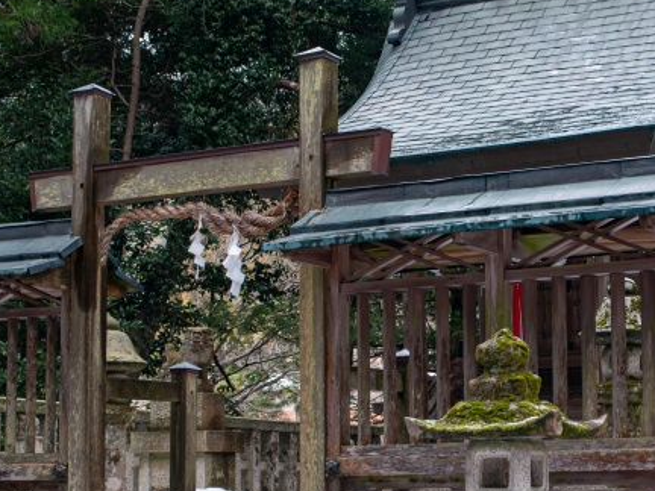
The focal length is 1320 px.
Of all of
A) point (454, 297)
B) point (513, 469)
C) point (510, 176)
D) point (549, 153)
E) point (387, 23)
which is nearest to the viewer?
point (513, 469)

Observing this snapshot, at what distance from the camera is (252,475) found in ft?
48.1

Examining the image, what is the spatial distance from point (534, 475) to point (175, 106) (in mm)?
16159

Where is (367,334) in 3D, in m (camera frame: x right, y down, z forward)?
(0.29, 0.64, 9.55)

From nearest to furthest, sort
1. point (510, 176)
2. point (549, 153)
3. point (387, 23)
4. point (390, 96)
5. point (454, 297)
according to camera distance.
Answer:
1. point (510, 176)
2. point (549, 153)
3. point (390, 96)
4. point (454, 297)
5. point (387, 23)

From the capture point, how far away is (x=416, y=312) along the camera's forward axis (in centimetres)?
958

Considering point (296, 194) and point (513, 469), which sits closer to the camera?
point (513, 469)

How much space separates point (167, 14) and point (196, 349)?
10.1 metres

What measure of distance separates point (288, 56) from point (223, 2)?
4.50ft

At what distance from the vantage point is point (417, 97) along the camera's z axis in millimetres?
12943

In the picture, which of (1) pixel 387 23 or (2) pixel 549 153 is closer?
(2) pixel 549 153

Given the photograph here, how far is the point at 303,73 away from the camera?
397 inches

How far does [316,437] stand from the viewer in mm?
9337

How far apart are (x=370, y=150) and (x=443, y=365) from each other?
1.62m

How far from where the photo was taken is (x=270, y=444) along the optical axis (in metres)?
15.1

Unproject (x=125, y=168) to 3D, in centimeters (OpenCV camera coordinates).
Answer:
(-158, -60, 1053)

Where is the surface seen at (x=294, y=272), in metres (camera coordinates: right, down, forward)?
(-0.61, 0.50, 24.90)

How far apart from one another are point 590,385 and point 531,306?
1105 millimetres

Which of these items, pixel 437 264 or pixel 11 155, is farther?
pixel 11 155

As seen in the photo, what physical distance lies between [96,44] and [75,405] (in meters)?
13.9

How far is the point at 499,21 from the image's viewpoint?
14.1 m

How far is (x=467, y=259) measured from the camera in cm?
963

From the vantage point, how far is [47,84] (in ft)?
72.9
